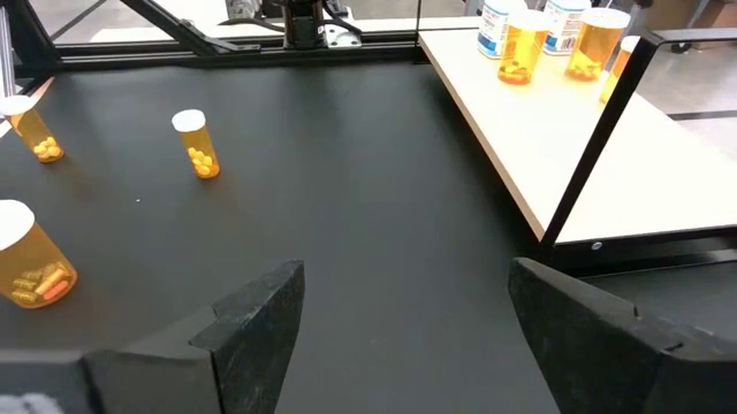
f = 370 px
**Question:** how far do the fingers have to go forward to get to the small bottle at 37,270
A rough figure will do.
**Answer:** 12 centimetres

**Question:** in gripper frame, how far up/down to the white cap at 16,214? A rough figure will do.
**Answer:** 3 centimetres down

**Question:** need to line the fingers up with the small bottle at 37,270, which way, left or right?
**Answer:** Left

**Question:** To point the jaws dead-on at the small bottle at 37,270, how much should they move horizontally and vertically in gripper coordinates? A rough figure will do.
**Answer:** 23 centimetres to the left / 7 centimetres down

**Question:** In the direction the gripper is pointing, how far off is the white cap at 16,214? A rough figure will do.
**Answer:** 12 centimetres

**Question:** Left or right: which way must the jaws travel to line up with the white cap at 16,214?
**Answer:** Left

